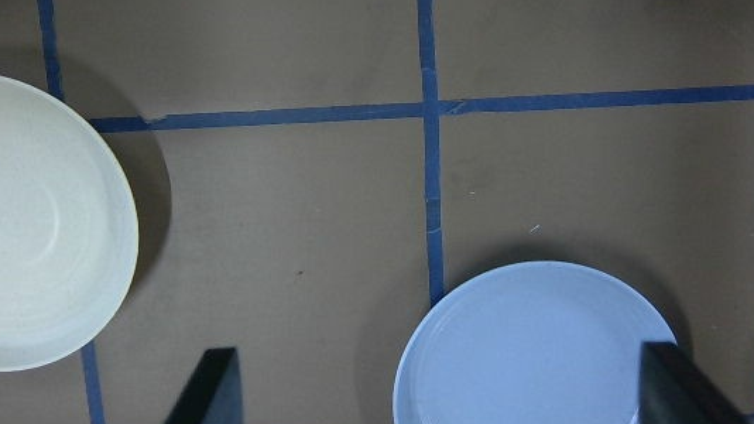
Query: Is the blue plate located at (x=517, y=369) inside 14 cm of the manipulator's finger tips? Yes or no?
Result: no
